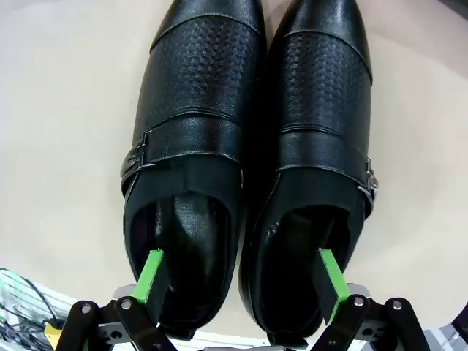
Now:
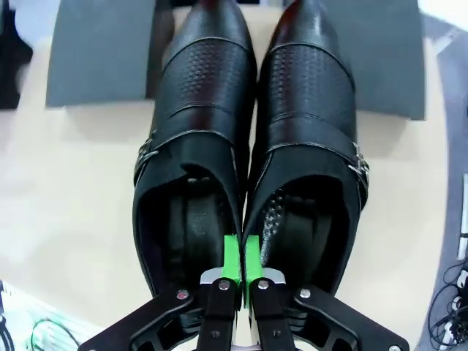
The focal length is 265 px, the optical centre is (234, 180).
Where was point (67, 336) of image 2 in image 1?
[29, 287]
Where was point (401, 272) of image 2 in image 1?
out of view
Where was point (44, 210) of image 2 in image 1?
out of view
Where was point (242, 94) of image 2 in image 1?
moved
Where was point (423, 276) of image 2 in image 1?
out of view
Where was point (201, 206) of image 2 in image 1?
moved
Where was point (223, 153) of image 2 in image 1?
moved
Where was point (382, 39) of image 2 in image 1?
out of view
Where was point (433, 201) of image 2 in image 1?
out of view
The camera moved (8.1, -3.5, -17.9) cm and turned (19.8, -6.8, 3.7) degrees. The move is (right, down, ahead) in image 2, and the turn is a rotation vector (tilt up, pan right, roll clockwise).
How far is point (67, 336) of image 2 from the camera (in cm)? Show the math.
In image 1: (29, 287)
Lens distortion: too large to triangulate
Depth by eye: about 54.0 cm
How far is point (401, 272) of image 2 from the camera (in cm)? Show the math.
In image 1: out of view, so can't triangulate
Depth by eye: about 33.7 cm
